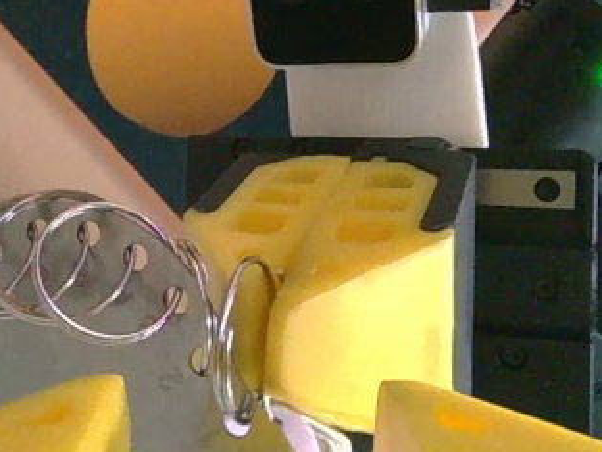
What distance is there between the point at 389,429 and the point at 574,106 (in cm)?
18.0

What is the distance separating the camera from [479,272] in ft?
0.610

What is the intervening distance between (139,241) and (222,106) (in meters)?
0.562

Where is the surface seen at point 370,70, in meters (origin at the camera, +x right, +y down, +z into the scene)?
(0.018, -0.041, 0.197)

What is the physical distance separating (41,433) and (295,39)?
130 mm

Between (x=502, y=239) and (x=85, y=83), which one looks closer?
(x=502, y=239)

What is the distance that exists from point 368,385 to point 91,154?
0.596 meters

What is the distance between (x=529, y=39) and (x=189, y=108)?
0.458 m

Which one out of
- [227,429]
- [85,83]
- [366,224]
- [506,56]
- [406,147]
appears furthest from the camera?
[85,83]

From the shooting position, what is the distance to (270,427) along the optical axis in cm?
11.4

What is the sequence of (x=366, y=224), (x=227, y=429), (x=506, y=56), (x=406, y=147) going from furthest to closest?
(x=506, y=56), (x=406, y=147), (x=366, y=224), (x=227, y=429)

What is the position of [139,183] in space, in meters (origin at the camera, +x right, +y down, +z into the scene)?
(-0.147, -0.039, 0.683)

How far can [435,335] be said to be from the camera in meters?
0.130

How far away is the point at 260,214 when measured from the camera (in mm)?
143

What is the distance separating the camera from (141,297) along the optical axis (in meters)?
0.117

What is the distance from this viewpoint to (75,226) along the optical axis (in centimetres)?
11.7

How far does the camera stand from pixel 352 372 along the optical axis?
12.0 centimetres

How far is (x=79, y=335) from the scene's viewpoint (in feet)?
0.384

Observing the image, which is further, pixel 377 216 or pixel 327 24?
pixel 327 24

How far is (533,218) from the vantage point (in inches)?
7.36

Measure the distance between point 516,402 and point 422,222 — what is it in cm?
6.7

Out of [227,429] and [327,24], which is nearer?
[227,429]

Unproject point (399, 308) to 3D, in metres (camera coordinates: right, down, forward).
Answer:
(0.015, 0.013, 0.125)
